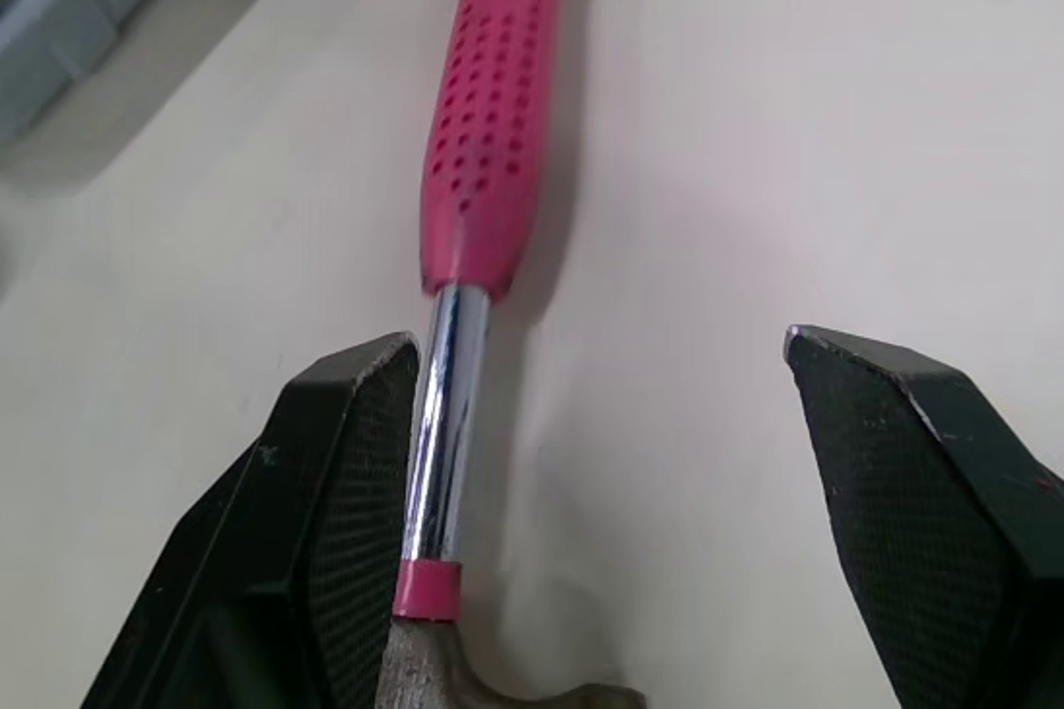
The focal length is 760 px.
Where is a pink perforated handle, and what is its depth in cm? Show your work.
Pixel: (488, 136)
Opposite edges: (446, 70), (550, 85)
Apparent size = sqrt((550 - 446)**2 + (85 - 70)**2) = 105 px
Real size ~ 2.0 cm
Depth = focal length * real size / apparent size = 760 * 2.0 / 105 = 14.5 cm
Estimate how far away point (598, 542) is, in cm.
12.0
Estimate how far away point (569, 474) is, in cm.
12.4
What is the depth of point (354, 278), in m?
0.138
